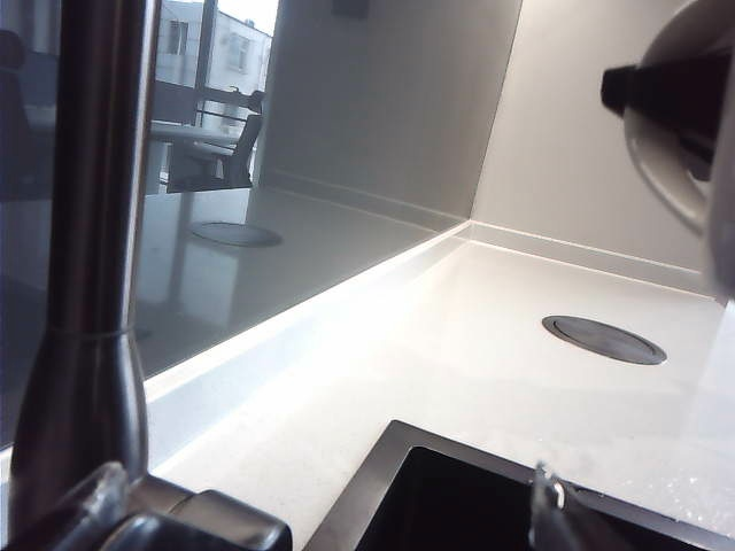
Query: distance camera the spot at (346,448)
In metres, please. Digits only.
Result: 0.381
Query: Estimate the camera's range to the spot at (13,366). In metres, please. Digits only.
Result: 0.237
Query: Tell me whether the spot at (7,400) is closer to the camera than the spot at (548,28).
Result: Yes.
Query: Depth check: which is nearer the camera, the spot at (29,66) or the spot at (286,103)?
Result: spot at (29,66)
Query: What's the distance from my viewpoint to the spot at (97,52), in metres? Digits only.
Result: 0.134
